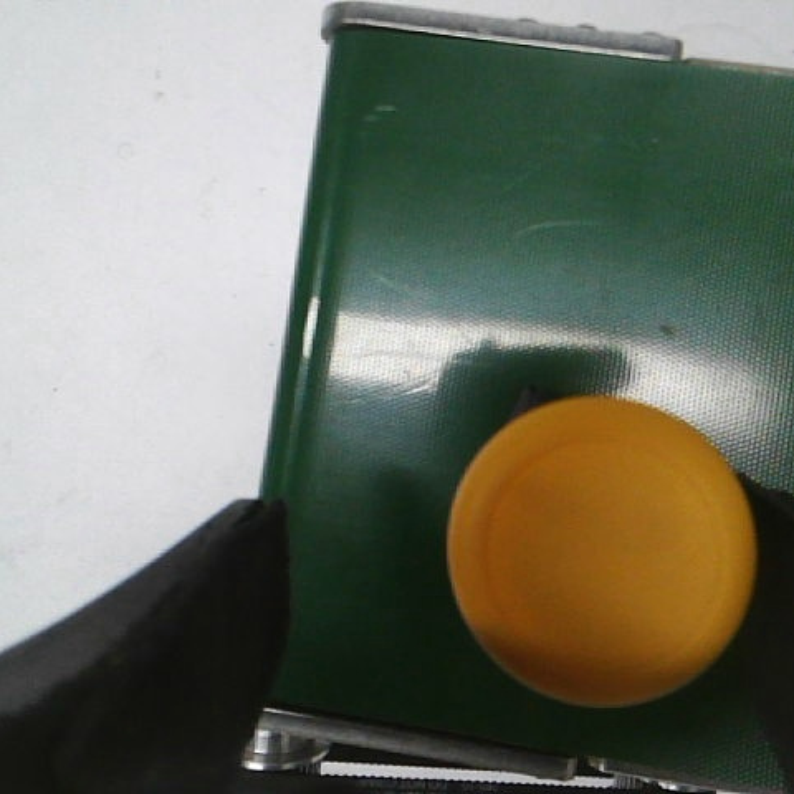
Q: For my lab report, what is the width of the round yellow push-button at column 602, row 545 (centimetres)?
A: 4.2 cm
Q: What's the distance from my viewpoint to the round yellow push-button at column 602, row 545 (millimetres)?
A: 111 mm
